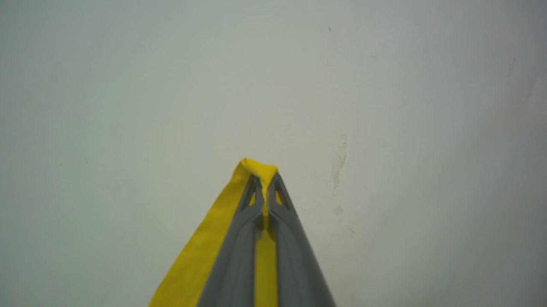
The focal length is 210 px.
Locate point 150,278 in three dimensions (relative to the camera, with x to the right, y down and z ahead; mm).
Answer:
(-175, 185, 296)

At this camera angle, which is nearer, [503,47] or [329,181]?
[329,181]

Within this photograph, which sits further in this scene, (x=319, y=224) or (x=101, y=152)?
(x=319, y=224)

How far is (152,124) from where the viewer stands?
28.2 cm

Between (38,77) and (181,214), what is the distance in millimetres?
259

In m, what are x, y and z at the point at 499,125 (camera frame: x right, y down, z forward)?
(0.433, -0.047, 0.384)

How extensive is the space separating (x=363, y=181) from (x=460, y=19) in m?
0.336

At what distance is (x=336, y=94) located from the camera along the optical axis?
13.02 inches

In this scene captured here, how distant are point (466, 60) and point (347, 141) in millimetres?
269

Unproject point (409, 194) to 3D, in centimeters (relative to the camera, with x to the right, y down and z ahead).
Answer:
(23.3, 7.8, 35.8)

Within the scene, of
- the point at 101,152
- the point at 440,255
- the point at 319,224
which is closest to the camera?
the point at 101,152

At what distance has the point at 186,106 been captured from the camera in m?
0.288

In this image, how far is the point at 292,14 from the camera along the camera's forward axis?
11.95 inches

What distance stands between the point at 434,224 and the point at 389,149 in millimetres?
168

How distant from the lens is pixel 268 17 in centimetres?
29.8

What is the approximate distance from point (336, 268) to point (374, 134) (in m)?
0.227

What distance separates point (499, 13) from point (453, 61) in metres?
0.157

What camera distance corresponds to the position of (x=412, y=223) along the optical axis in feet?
1.182

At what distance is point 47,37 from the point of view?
0.253m

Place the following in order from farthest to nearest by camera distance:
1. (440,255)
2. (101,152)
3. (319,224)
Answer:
(440,255), (319,224), (101,152)

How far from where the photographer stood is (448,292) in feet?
1.268

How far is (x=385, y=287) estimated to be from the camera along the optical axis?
35.5 cm

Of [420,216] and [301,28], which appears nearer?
[301,28]
